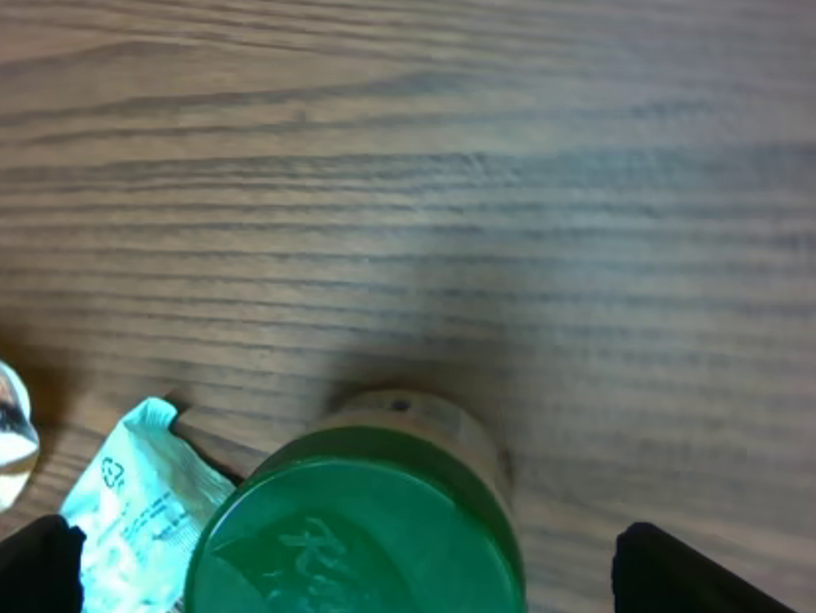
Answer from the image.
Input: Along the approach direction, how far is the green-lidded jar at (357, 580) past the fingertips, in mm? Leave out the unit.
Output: 16
